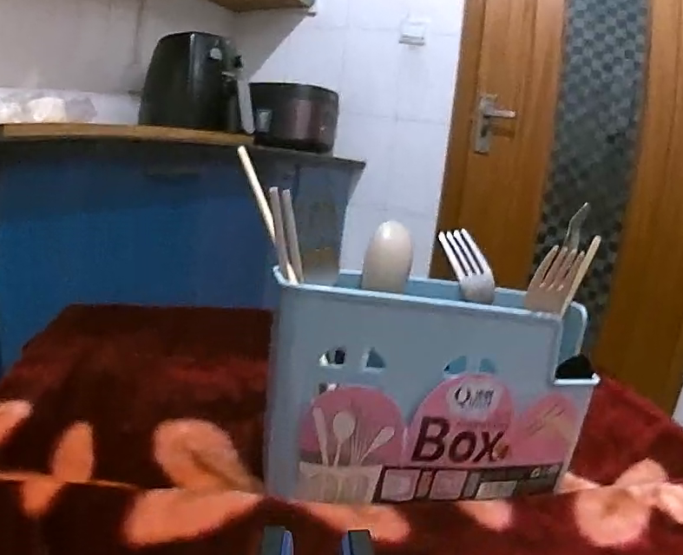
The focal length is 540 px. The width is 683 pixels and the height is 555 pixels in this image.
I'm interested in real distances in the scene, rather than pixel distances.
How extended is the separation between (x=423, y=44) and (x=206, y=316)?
52.72 inches

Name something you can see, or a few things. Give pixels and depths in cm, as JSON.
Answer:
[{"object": "spoon", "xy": [388, 254], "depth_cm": 30.1}]

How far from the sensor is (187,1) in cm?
149.6

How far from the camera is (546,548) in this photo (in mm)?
231

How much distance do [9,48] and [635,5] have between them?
164.6cm

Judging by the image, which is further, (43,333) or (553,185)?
(553,185)

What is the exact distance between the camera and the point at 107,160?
74.2cm

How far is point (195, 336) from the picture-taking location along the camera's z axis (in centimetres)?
46.9

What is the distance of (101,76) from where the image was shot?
126.4 centimetres

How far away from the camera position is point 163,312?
1.752 feet

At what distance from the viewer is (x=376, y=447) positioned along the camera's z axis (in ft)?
0.84

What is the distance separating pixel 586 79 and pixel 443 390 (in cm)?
147.4

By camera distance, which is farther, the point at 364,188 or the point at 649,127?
the point at 364,188

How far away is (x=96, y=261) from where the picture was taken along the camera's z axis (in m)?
0.76

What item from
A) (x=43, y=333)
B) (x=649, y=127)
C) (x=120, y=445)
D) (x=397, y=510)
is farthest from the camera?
(x=649, y=127)

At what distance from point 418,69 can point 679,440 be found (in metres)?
1.42

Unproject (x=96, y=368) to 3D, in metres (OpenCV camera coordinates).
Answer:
(-0.186, 0.063, 0.375)

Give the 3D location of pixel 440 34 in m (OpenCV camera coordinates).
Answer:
(0.301, -0.768, 1.527)
